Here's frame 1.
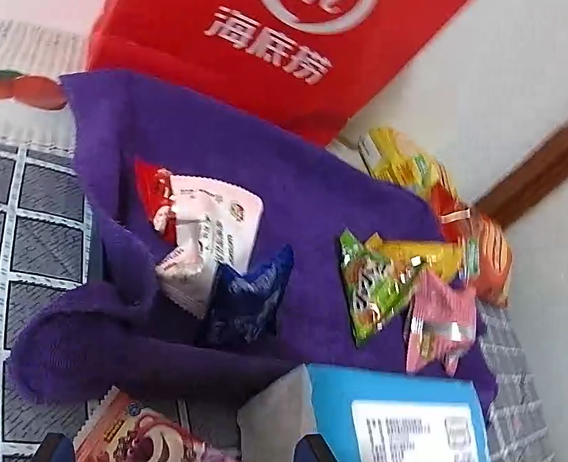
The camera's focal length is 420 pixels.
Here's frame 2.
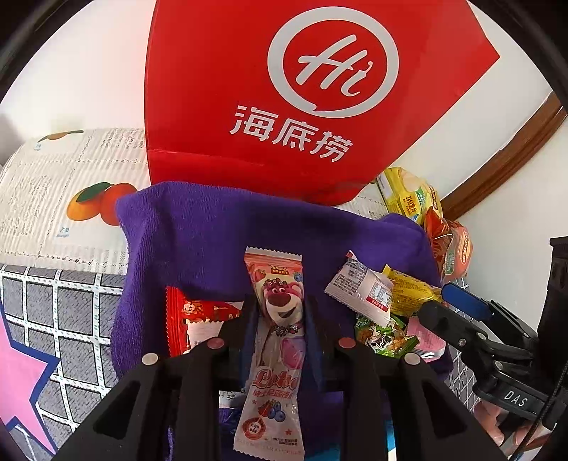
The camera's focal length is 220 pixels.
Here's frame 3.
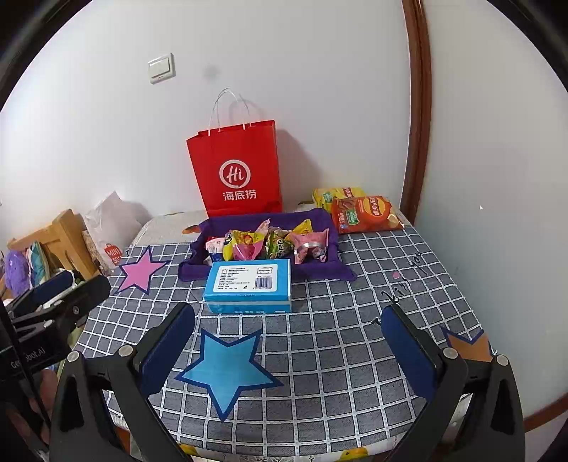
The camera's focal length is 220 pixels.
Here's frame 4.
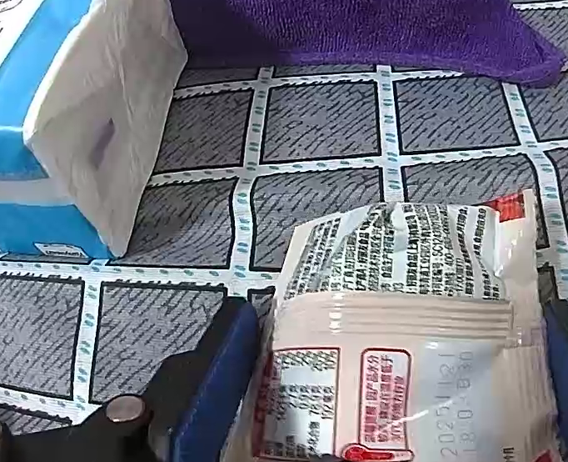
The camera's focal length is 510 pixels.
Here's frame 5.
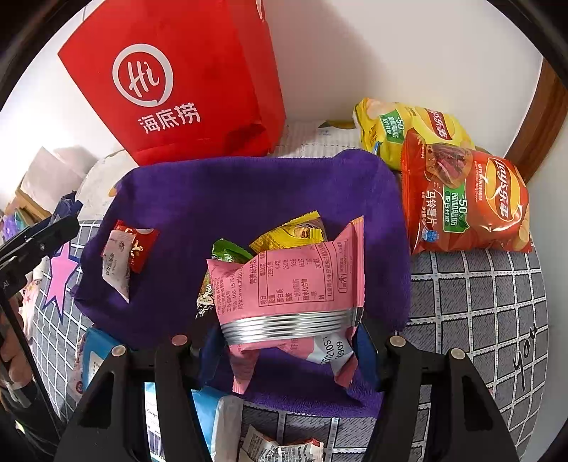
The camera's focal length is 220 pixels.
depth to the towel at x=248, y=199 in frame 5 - 22.4 cm
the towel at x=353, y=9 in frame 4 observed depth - 15.7 cm
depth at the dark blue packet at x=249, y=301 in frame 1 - 18.6 cm
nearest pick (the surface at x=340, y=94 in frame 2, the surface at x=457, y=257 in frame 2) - the surface at x=340, y=94 in frame 2
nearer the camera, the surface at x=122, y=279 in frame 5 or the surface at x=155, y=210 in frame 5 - the surface at x=122, y=279 in frame 5
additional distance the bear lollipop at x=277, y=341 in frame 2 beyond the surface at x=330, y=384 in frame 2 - 4.1 cm
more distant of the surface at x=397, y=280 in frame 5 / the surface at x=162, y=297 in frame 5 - the surface at x=162, y=297 in frame 5
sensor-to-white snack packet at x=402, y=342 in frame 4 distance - 9.7 cm
